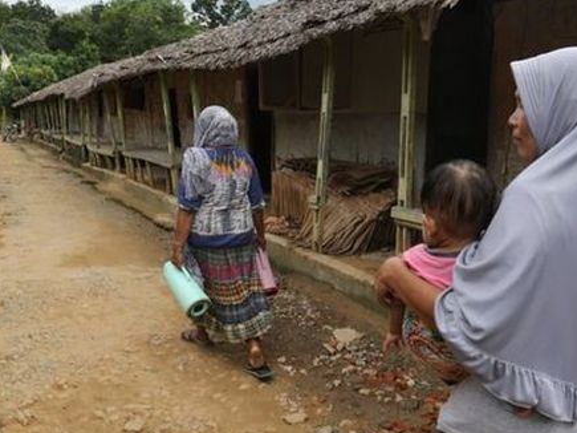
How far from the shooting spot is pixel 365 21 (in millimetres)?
4375

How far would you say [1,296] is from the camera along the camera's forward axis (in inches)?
219

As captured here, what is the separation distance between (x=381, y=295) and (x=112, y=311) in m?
4.09

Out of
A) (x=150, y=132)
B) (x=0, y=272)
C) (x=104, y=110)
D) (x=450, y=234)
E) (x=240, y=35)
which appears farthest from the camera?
(x=104, y=110)

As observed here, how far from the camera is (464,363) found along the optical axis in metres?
1.21

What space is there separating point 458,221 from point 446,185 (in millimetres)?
102

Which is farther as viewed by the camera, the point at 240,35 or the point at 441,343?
the point at 240,35

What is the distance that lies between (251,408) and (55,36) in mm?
49540

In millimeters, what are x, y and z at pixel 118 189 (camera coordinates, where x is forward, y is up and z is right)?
(13718, 674, -4225)

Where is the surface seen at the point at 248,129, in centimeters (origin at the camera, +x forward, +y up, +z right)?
(933, 148, -67)

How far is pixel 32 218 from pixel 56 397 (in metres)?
7.10

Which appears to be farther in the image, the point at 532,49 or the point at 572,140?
the point at 532,49

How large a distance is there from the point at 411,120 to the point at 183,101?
322 inches

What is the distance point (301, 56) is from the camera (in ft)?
24.7

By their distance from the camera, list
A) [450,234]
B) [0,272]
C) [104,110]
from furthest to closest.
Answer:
1. [104,110]
2. [0,272]
3. [450,234]

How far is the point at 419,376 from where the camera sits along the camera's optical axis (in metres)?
3.80

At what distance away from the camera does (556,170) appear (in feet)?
3.62

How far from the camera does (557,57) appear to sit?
1.19m

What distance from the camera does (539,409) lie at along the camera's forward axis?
3.90ft

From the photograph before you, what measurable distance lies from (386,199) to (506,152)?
4.29ft

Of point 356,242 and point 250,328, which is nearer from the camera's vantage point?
point 250,328

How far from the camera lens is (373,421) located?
3309 mm

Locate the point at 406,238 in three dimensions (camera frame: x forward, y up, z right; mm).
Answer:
(5046, -205, 1103)
